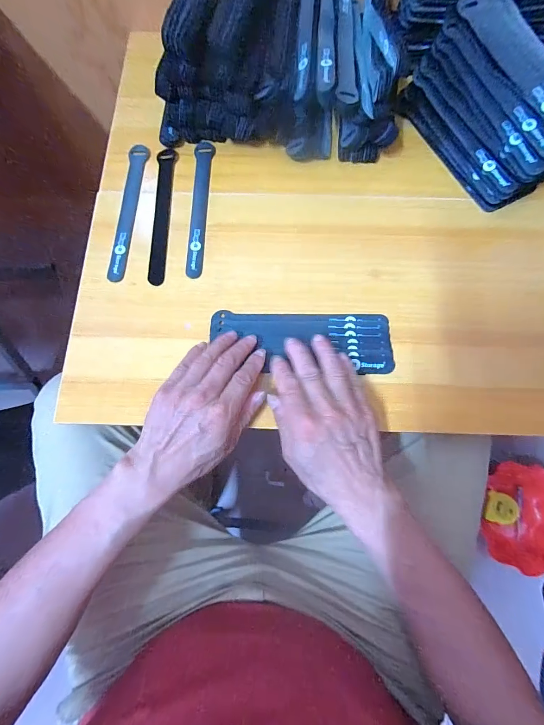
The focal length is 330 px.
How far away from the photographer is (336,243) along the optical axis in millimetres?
408

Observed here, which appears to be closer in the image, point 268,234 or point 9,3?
point 268,234

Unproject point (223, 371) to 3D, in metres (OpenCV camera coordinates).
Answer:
(-0.047, 0.008, 0.317)

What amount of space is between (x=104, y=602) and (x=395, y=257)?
512 mm

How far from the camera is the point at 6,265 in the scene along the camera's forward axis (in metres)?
0.721

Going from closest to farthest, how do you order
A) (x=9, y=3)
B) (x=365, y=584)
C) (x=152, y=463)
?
(x=152, y=463) → (x=365, y=584) → (x=9, y=3)

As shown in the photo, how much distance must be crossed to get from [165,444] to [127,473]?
0.130 ft

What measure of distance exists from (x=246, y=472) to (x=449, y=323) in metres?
0.612

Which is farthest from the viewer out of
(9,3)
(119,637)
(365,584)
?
(9,3)

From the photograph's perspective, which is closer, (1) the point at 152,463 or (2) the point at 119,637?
(1) the point at 152,463

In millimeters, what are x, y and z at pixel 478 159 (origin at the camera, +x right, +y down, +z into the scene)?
(250, -245, 397)

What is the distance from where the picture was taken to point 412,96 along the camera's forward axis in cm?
43.3

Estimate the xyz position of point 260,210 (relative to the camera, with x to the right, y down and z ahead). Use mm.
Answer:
(-14, -193, 417)

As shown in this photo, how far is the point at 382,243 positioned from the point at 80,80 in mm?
692

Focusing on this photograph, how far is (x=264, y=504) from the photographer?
0.797m

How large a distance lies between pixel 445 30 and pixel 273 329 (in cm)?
38.9

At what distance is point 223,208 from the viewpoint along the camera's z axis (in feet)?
1.373

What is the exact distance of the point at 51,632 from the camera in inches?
9.70

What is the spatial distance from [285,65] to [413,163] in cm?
20.1

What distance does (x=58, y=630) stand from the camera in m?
0.250

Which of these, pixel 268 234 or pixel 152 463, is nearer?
pixel 152 463

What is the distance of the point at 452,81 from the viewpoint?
388 mm

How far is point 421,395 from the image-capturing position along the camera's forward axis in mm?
361
